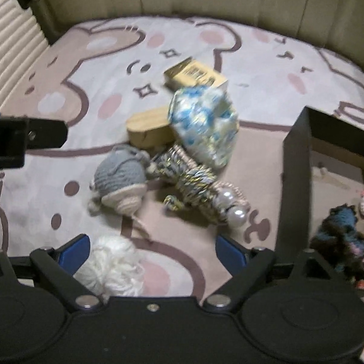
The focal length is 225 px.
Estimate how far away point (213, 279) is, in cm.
20.1
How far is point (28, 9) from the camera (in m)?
0.33
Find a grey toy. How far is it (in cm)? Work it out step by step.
Pixel: (120, 180)
Edges: (90, 187), (147, 189)
Apparent size = √((147 - 90)² + (189 - 187)²) = 57 px
Real size ≈ 5.7 cm
Distance = focal length × real size / apparent size = 225 × 5.7 / 57 = 22.5 cm
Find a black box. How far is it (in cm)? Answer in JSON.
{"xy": [295, 177], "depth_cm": 19.5}
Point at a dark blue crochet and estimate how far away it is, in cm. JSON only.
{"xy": [343, 237], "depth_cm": 14.2}
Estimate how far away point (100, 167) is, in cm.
21.8
